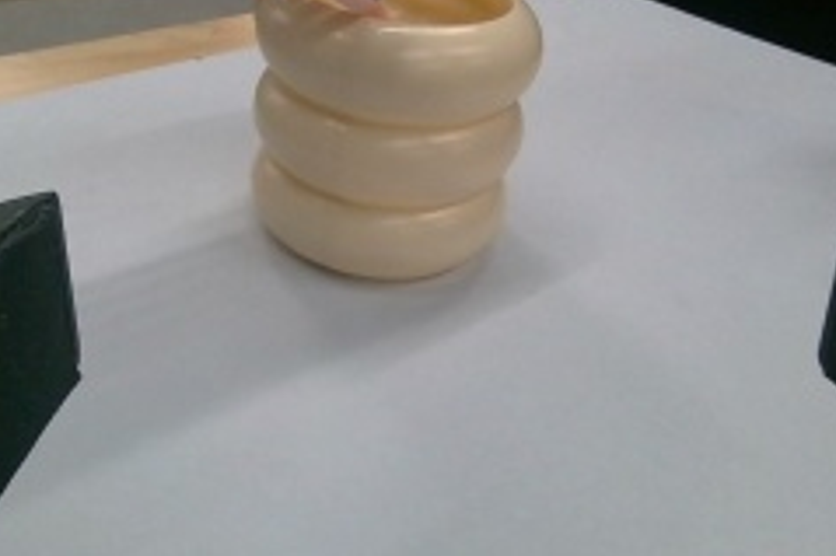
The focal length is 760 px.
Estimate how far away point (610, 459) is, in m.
0.231
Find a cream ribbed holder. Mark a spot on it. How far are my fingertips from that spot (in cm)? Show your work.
Where the fingertips would meet: at (434, 219), depth ≈ 11.2 cm
Cream ribbed holder: at (390, 89), depth ≈ 24.1 cm
Forward = object depth - fingertip depth = 24.1 - 11.2 = 12.9 cm
Right of the fingertips ≈ -0.3 cm
Down from the fingertips ≈ -3.9 cm
Straight-line distance = √(forward² + right² + down²) = √(12.9² + (-0.3)² + (-3.9)²) = 13.5 cm
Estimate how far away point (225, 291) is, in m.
0.278
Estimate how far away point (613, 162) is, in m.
0.391
